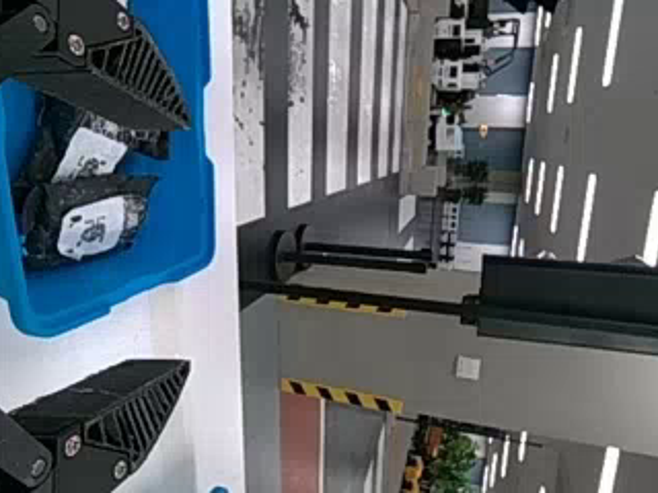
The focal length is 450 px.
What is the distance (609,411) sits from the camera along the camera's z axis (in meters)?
2.293

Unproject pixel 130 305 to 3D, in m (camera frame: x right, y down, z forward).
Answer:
(-0.221, 0.066, 0.506)

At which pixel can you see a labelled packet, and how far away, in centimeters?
[91,220], 38.7 centimeters

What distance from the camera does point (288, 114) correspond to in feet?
8.789

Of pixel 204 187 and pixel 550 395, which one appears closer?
pixel 204 187

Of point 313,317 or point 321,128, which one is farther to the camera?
point 321,128

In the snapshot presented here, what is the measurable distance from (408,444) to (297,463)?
24.428 ft

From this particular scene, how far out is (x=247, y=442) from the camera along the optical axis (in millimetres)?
2593

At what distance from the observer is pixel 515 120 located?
10.798m

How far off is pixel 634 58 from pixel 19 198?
602.3 cm

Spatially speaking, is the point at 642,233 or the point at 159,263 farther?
the point at 642,233

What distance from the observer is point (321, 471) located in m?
4.101

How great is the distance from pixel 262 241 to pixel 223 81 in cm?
191.4

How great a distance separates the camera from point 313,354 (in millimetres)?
2786

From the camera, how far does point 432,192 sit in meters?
7.234

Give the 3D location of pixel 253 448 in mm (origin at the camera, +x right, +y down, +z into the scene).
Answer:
(-448, 1216, 2680)

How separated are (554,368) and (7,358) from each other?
99.42 inches

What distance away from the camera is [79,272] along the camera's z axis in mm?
403
